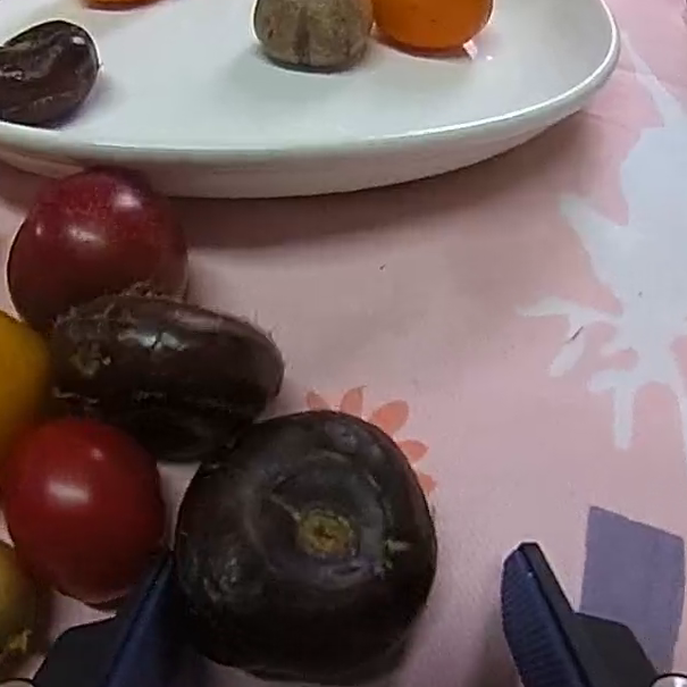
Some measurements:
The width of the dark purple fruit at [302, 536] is 1.7 in.
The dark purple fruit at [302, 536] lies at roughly 4.3 in from the camera.
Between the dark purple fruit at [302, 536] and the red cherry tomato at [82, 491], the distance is 1.4 in.
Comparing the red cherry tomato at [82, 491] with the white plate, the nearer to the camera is the red cherry tomato.
